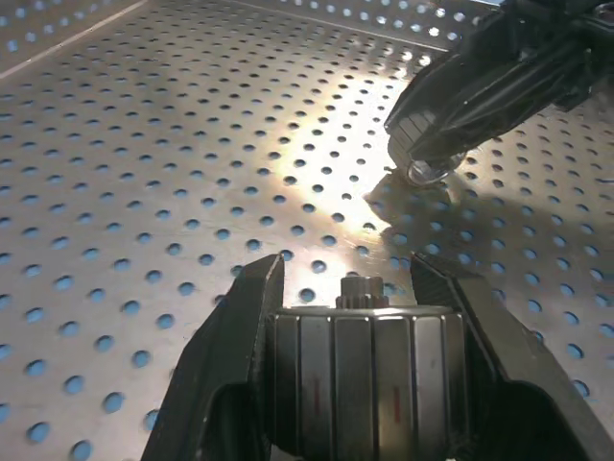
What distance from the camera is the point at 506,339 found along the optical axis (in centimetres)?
6.6

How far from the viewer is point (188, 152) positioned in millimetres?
197

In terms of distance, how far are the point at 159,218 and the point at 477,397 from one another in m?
0.14

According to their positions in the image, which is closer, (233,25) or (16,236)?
(16,236)

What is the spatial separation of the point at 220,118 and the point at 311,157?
60mm

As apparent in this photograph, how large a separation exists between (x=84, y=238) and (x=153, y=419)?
8.2 cm

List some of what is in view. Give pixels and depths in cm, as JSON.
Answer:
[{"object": "ribbed metal roller", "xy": [365, 351], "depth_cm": 6.5}]

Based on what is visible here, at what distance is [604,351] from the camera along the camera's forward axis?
0.14 meters

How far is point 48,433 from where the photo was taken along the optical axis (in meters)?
0.11

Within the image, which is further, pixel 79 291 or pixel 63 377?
pixel 79 291

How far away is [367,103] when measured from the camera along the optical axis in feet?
0.81

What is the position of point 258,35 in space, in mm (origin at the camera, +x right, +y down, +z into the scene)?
(-39, -155, 291)

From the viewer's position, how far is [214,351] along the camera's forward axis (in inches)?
2.62

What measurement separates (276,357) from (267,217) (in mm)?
109

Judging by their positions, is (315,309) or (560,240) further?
(560,240)

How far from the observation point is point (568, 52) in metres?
0.14

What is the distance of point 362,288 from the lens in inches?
3.10

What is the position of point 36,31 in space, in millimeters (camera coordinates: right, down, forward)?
(-179, -133, 243)
